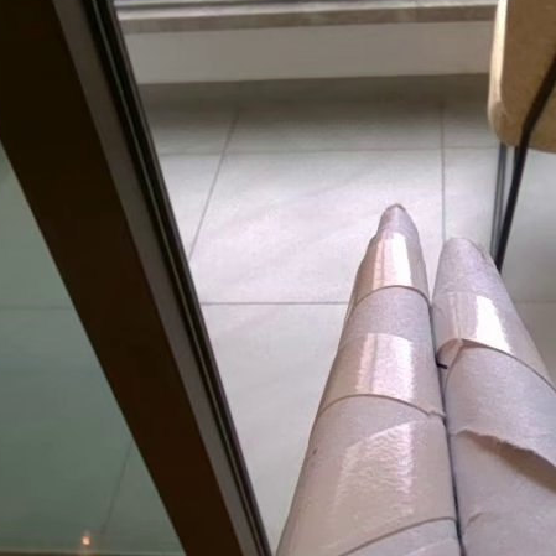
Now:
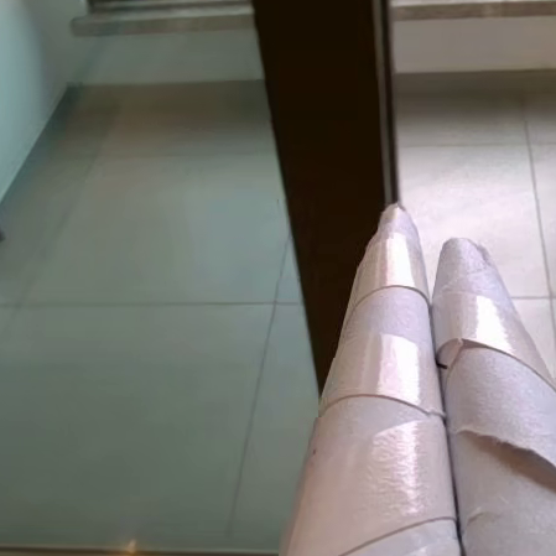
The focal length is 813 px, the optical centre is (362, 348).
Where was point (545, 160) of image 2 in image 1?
[456, 164]
